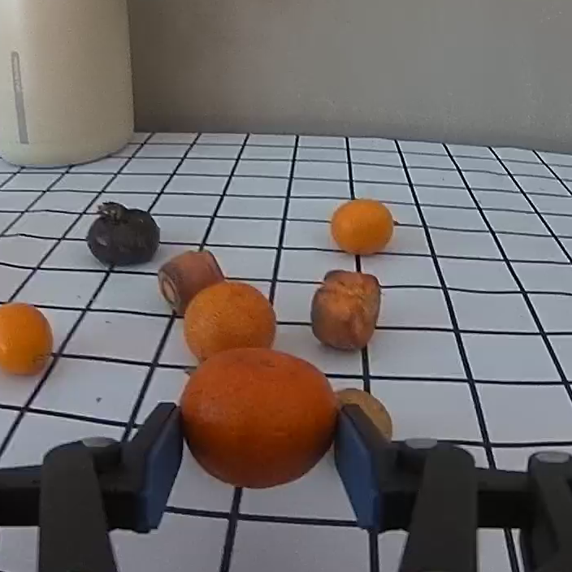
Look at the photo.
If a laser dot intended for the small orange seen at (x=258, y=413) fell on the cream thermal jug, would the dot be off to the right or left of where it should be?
Left

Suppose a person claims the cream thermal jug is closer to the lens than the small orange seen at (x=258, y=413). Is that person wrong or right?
Wrong

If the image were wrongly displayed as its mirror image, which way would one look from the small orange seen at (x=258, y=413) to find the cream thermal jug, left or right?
Right

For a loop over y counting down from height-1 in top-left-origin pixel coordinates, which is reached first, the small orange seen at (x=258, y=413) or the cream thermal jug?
The small orange

